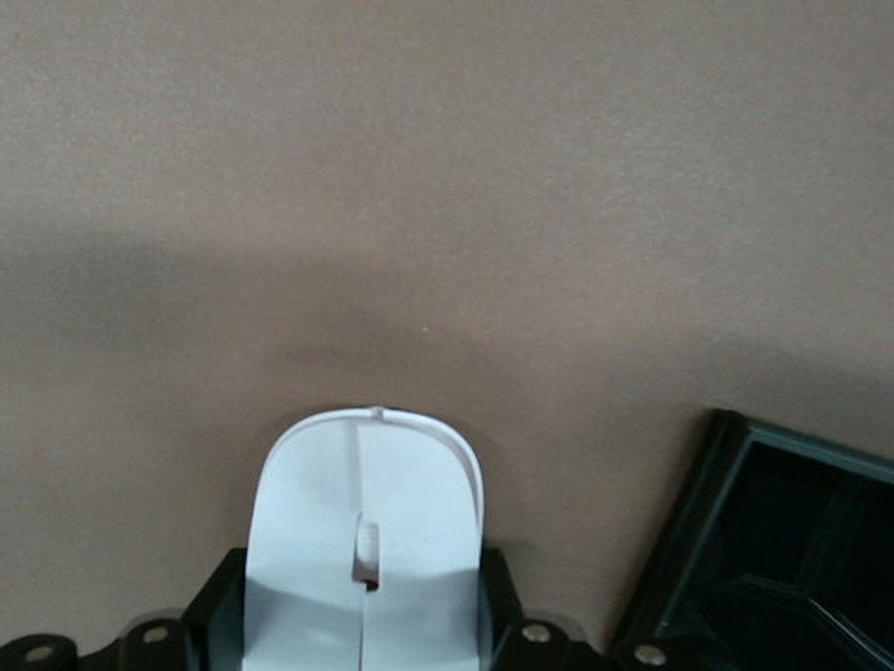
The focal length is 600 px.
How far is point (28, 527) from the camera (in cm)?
15.1
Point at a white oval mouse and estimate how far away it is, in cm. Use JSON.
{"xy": [368, 516], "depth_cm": 13.7}
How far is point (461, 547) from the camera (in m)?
0.139
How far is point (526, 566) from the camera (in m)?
0.152
